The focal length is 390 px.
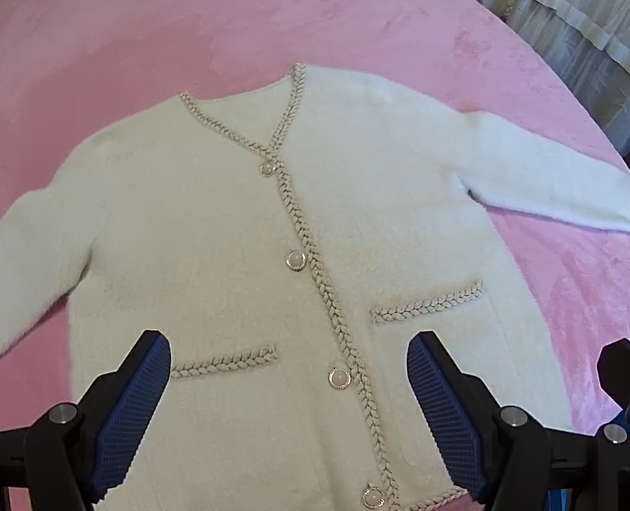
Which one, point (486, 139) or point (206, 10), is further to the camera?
point (206, 10)

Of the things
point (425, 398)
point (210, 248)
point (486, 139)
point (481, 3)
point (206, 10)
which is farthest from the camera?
point (481, 3)

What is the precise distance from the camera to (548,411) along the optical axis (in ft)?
1.196

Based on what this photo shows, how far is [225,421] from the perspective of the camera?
345mm

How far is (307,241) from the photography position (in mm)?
441

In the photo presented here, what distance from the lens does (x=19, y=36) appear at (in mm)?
702

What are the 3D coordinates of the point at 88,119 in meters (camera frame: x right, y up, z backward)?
(-0.375, 0.226, -0.533)

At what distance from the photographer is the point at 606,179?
54.5 cm

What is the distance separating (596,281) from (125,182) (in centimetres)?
68.1

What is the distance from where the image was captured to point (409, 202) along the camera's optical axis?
483mm

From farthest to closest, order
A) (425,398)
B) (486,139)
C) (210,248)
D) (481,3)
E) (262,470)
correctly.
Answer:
(481,3) > (486,139) > (210,248) > (262,470) > (425,398)

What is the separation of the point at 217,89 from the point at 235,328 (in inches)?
15.86

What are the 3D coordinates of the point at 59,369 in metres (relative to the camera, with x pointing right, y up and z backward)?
(-0.280, -0.132, -0.348)

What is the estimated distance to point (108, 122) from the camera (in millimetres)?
528

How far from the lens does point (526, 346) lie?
400mm

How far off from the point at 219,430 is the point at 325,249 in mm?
230

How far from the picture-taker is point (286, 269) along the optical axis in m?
0.427

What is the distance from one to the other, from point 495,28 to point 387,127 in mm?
545

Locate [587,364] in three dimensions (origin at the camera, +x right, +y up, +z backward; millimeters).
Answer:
(359, -145, -397)

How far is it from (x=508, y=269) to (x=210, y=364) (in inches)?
14.66

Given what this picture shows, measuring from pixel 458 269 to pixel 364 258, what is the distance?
0.116m

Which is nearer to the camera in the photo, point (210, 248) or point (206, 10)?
point (210, 248)

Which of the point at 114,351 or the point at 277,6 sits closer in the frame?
the point at 114,351
